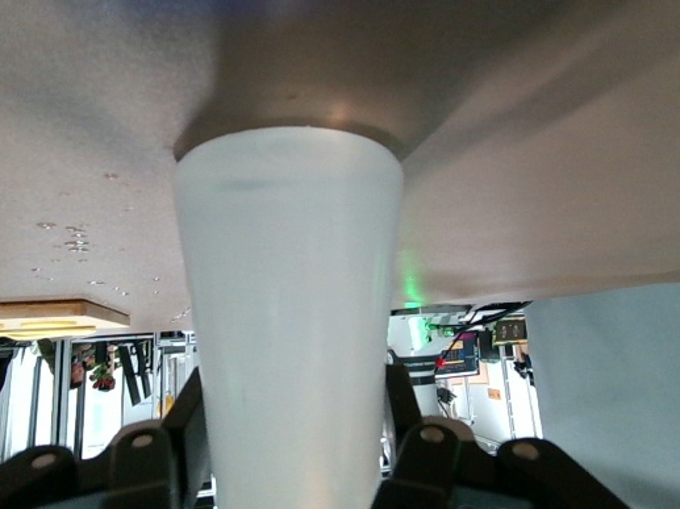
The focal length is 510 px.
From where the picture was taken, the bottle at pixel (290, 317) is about 12.2 cm away.
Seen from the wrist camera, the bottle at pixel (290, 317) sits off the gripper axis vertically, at 3.6 cm up.
